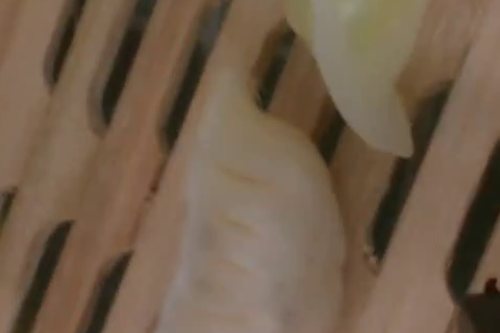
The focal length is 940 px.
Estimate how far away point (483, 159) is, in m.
0.14
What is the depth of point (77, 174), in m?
0.18
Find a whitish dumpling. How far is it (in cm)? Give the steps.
Position in the image: (248, 317)
Edges: (182, 244), (341, 290)
Size in pixels = √((341 - 182)² + (290 - 244)²) = 166 px
Actual size ≈ 2.8 cm
Distance = focal length × actual size / size in pixels = 940 × 2.8 / 166 = 15.9 cm
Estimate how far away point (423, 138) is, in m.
0.15
